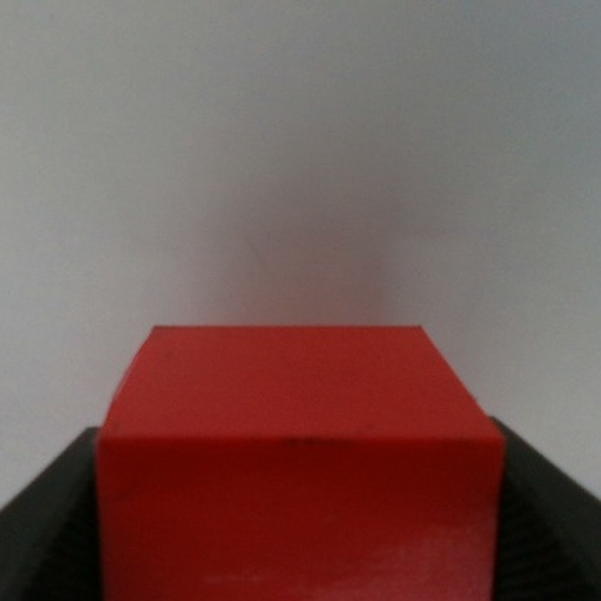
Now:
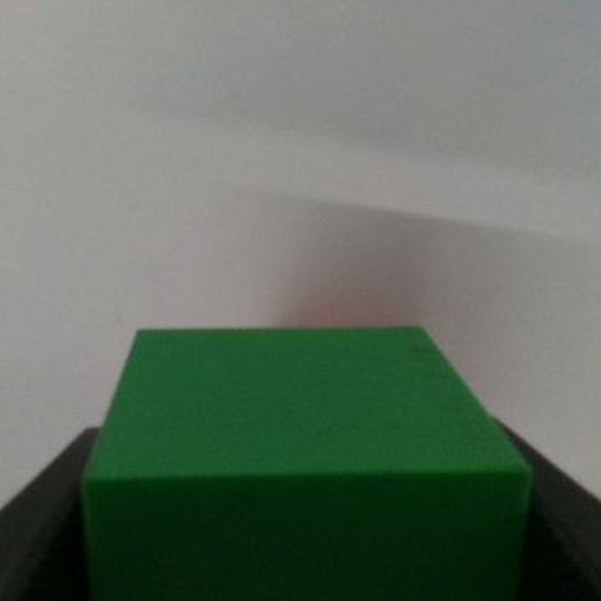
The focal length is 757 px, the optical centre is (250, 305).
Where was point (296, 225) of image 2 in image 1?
[227, 75]
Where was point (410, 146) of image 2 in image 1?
out of view
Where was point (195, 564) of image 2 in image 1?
moved
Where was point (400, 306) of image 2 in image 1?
[401, 190]
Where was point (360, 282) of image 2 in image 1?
[335, 159]
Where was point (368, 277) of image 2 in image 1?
[348, 149]
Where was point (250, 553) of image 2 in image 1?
moved
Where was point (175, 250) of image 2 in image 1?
[38, 132]
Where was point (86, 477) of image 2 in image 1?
on the gripper
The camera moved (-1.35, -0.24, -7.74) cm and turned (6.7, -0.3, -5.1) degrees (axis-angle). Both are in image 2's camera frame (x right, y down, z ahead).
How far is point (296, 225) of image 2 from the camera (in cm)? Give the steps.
In image 1: (227, 75)
Lens distortion: small
Without the rotation = (227, 75) rotated by (-6.7, 0.3, 5.1) degrees = (248, 168)
Shift in y = 168 - 225 = -57 px
Pixels from centre = 168 - 305 = -137 px
Depth = (focal length * move down - pixels from centre * move ahead) / shift = (757 * (-0.24) - (-137) * (-7.74)) / (-57) = (-181.68 - 1060.38) / (-57) = -1242.06 / (-57) = 21.8 cm
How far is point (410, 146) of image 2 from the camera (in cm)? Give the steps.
In image 1: out of view, so can't triangulate
Depth by eye: about 21.8 cm
